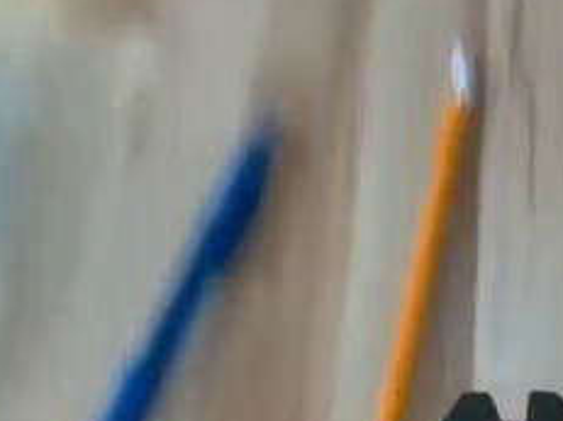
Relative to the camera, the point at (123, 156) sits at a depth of 31.1 cm.
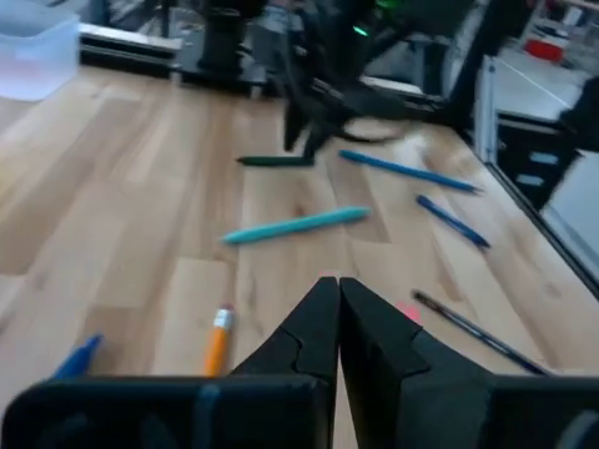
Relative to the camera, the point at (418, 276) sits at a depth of 33.0 cm.
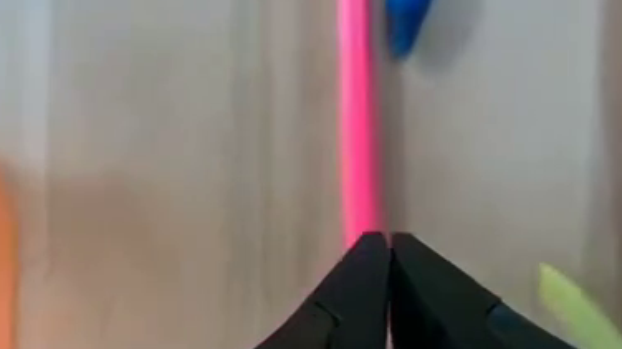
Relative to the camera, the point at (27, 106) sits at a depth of 14.4 cm.
